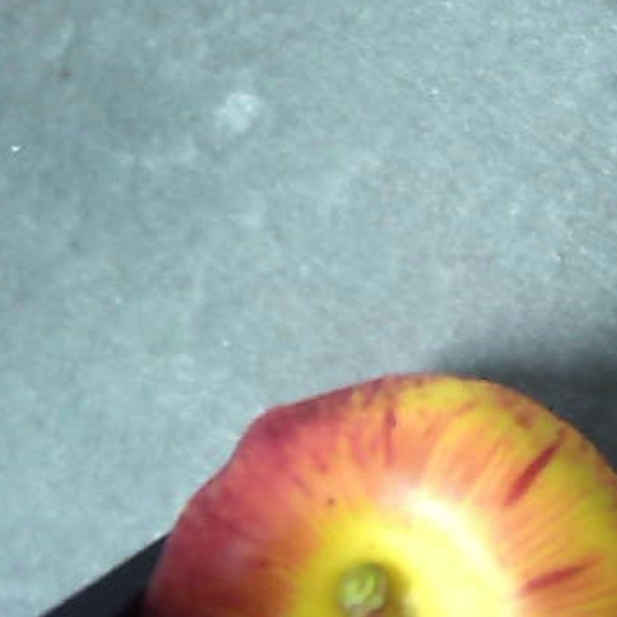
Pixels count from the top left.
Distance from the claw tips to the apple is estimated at 4 centimetres.
